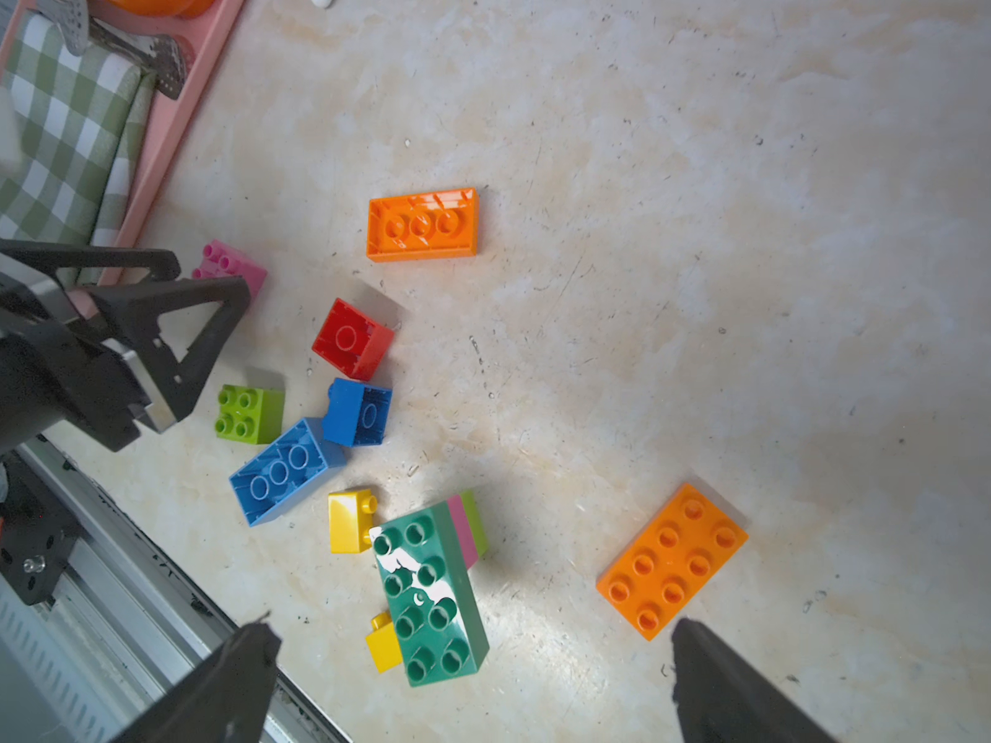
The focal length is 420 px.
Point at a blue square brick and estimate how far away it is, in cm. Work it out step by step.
Location: (356, 416)
Edge pixels: (328, 409), (385, 421)
Span in the image = sqrt((385 - 328)^2 + (421 - 409)^2) = 58 px
Real span: about 3.2 cm
Distance = focal length * real span / span in the image = 420 * 3.2 / 58 = 23.2 cm
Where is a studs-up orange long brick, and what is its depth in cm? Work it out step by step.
Location: (690, 537)
Edge pixels: (621, 613), (718, 509)
Span in the image = sqrt((718 - 621)^2 + (613 - 509)^2) = 142 px
Real span: about 6.2 cm
Distance = focal length * real span / span in the image = 420 * 6.2 / 142 = 18.3 cm
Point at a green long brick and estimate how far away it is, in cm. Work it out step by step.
Location: (414, 543)
Edge pixels: (389, 607), (470, 584)
Span in the image = sqrt((470 - 389)^2 + (607 - 584)^2) = 84 px
Real span: about 3.5 cm
Distance = focal length * real span / span in the image = 420 * 3.5 / 84 = 17.5 cm
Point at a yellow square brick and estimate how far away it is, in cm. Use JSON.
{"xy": [352, 504], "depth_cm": 23.1}
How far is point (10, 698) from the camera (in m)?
0.323
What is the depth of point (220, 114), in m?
0.294
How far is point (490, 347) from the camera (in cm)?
22.7
